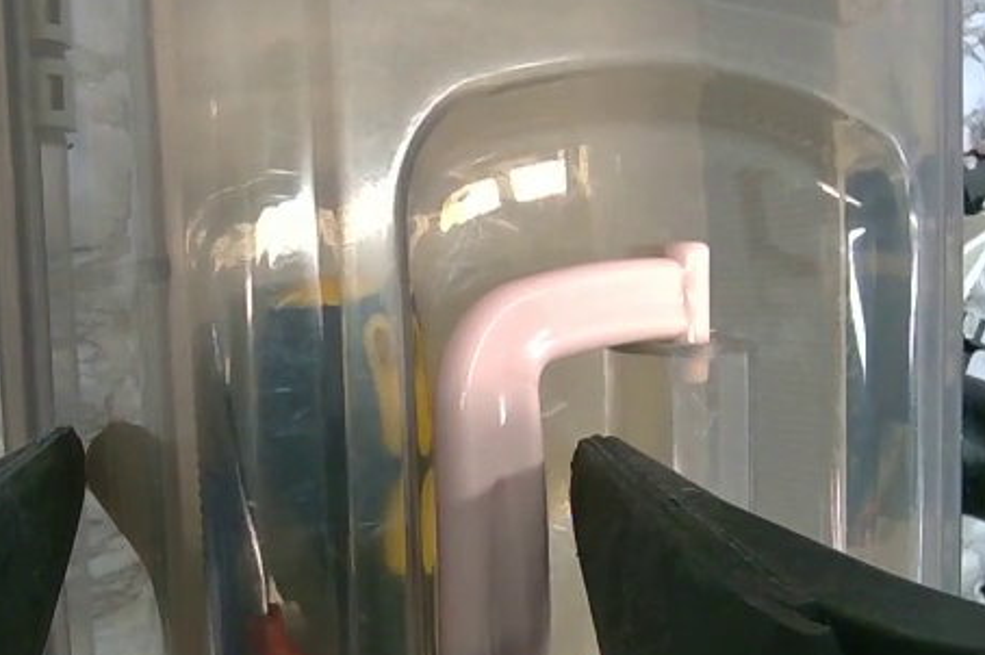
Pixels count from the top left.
how far in front of the tool tip is the pink handle seen at (539, 319), along the approach
I need it in centimetres. Roughly 0.9 cm.
Left or right of the claw is the pink handle seen at (539, 319)? Right.
